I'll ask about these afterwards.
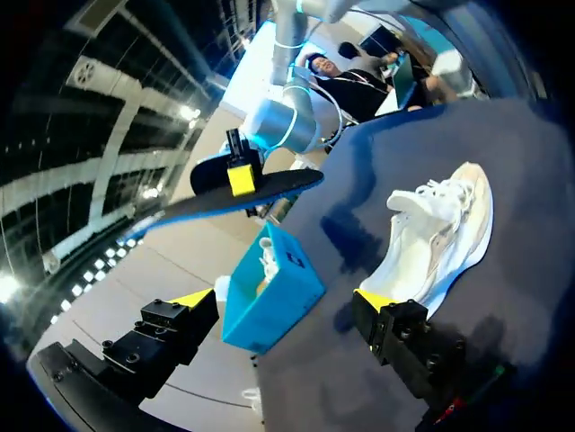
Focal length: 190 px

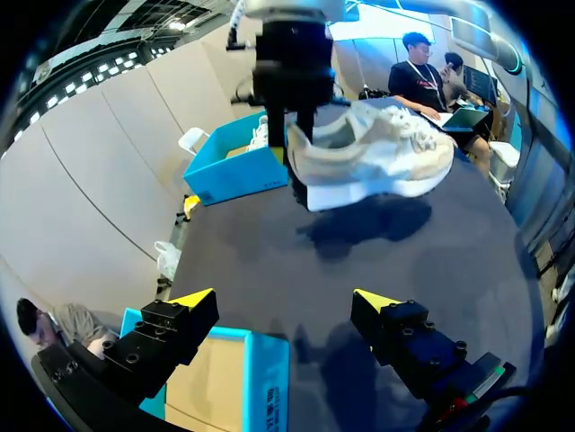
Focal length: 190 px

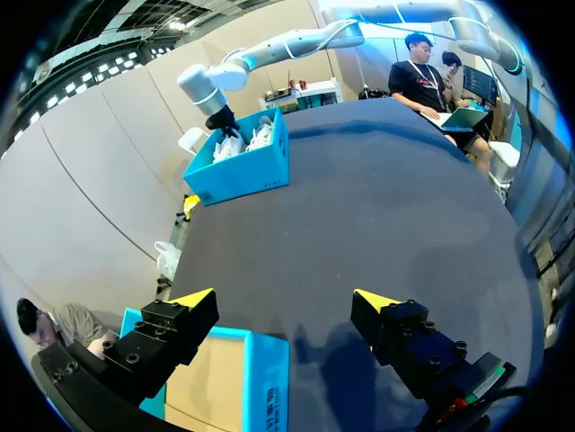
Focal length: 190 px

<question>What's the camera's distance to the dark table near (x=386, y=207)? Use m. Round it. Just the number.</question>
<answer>0.40</answer>
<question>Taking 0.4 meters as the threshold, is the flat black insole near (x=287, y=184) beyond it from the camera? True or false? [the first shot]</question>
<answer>false</answer>
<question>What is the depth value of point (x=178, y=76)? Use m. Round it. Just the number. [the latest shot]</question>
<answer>1.60</answer>
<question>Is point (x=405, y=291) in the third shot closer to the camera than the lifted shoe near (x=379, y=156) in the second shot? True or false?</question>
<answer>false</answer>
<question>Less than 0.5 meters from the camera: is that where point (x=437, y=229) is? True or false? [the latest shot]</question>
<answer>true</answer>
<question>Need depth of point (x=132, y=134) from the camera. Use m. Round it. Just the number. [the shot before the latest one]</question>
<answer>1.30</answer>
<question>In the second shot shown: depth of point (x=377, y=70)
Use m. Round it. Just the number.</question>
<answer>1.40</answer>
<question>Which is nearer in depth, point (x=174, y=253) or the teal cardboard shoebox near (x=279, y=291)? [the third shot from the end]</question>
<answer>teal cardboard shoebox near (x=279, y=291)</answer>
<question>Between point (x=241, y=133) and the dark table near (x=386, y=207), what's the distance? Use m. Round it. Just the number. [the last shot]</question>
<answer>0.67</answer>
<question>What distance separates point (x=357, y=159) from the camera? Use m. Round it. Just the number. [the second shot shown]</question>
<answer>0.21</answer>
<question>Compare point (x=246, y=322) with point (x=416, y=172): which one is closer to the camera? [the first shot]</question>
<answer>point (x=416, y=172)</answer>
